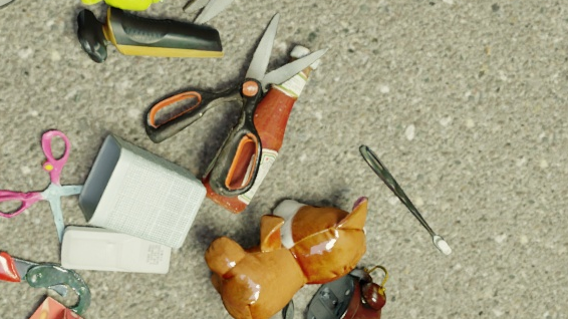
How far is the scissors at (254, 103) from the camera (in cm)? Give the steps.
Edges: (322, 49), (213, 193)
Real size across the line of sight ~ 20.3 cm
Size in the image = sqrt((322 - 213)**2 + (193 - 49)**2) = 181 px
Focal length ~ 920 px
Distance = focal length * real size / size in the image = 920 * 20.3 / 181 = 103.2 cm
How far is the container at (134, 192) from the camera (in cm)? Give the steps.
Edges: (89, 174), (193, 222)
Real size across the line of sight ~ 12.8 cm
Size in the image = sqrt((193 - 89)**2 + (222 - 174)**2) = 115 px
Distance = focal length * real size / size in the image = 920 * 12.8 / 115 = 102.4 cm
